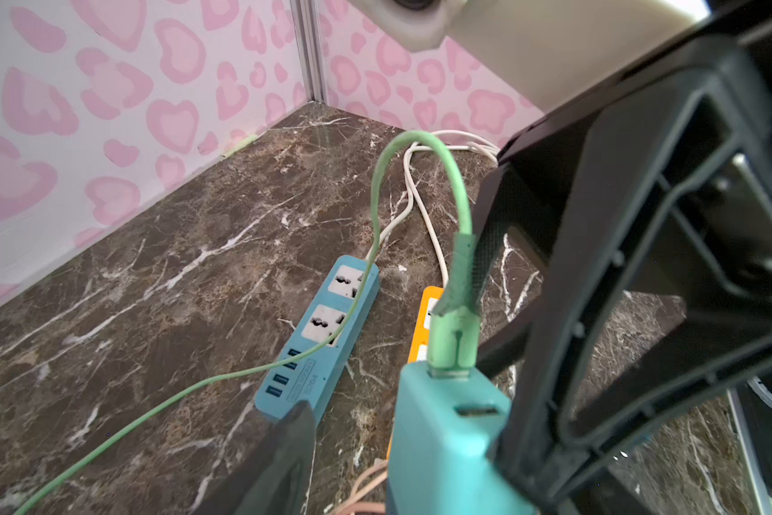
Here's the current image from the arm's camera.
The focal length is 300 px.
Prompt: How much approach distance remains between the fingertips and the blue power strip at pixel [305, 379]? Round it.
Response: 12 cm

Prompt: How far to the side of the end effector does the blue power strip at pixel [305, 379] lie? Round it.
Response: 10 cm left

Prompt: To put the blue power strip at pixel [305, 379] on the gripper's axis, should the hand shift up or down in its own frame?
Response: down

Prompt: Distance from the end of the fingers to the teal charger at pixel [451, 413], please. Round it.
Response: 3 cm

